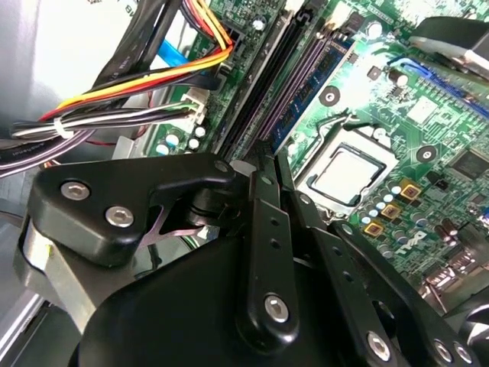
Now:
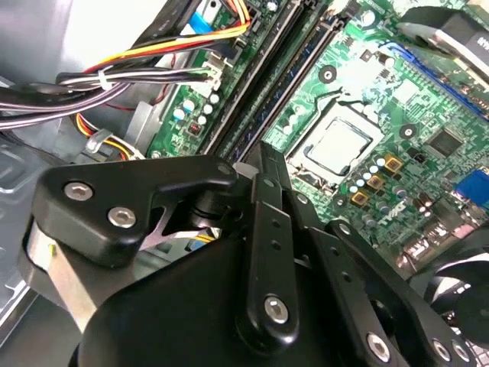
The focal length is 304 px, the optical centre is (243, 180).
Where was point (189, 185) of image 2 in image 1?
on the gripper
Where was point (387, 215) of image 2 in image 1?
[406, 244]
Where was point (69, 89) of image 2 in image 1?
[23, 141]
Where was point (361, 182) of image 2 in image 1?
[375, 212]
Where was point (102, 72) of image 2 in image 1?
[59, 120]
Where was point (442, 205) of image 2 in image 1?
[469, 231]
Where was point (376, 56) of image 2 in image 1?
[385, 72]
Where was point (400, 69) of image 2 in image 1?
[415, 86]
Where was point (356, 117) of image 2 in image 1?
[365, 142]
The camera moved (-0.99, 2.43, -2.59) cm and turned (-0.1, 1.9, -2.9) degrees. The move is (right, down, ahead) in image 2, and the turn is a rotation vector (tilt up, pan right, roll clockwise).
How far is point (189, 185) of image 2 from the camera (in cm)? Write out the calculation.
Same point in image 1: it moves with the camera, so can't triangulate
Estimated depth: about 10.1 cm
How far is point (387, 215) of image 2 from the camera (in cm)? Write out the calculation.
Same point in image 1: (406, 244)
Lens distortion: small
Corrected for the turn = (406, 244) rotated by (0.1, -1.9, 2.9) degrees = (390, 250)
Disparity in y = 250 - 215 = 35 px
Pixels from centre = 250 - 180 = 70 px
Depth = (focal length * move down - pixels from centre * move ahead) / disparity = (304 * 2.43 - 70 * (-2.59)) / 35 = (738.72 - (-181.3)) / 35 = 920.02 / 35 = 26.3 cm
